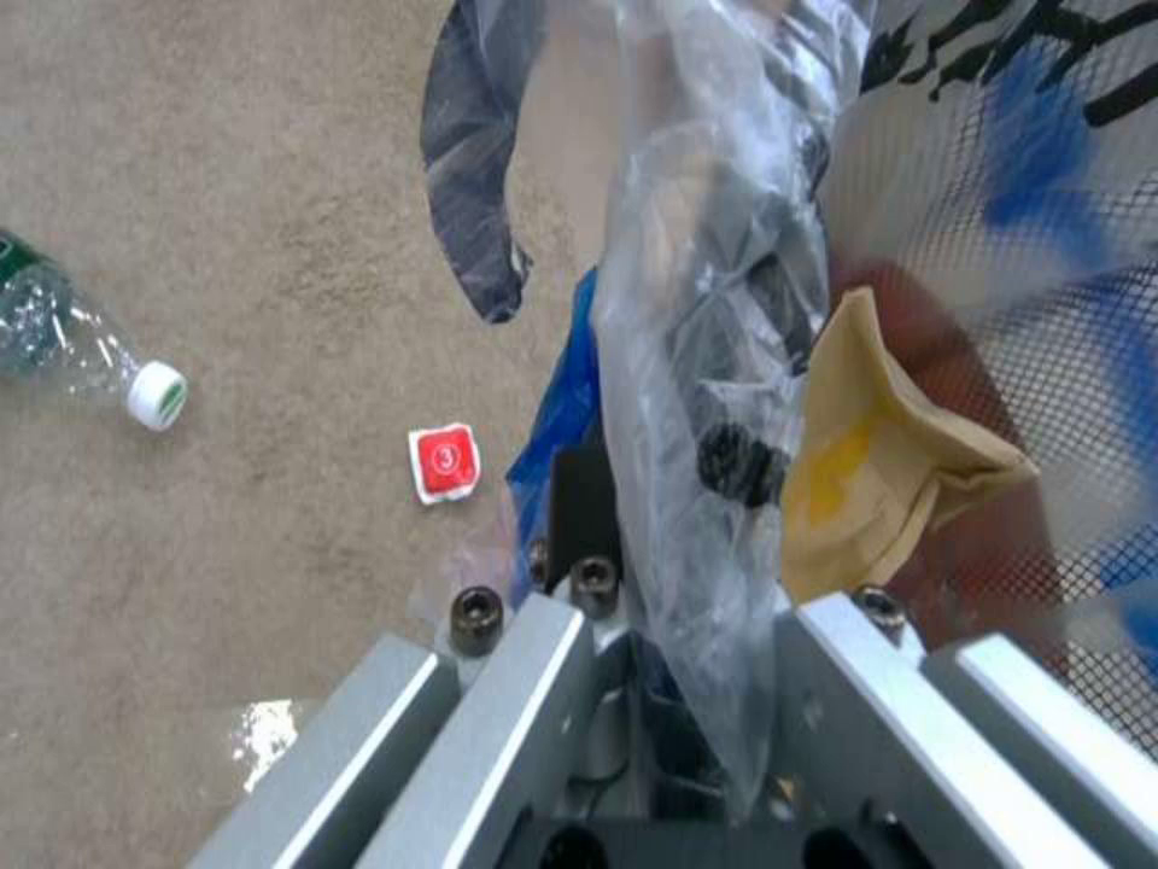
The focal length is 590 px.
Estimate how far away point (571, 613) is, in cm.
8.6
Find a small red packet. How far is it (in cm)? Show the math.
Location: (444, 454)
Opposite edges: (413, 469), (480, 458)
Size in pixels = √((480 - 413)² + (469 - 458)²) = 68 px
Actual size ≈ 4.9 cm
Depth = focal length × actual size / size in pixels = 590 × 4.9 / 68 = 42.5 cm
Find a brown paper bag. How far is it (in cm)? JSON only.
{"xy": [890, 466], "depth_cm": 18.2}
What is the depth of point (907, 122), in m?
0.163
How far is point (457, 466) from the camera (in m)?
0.434
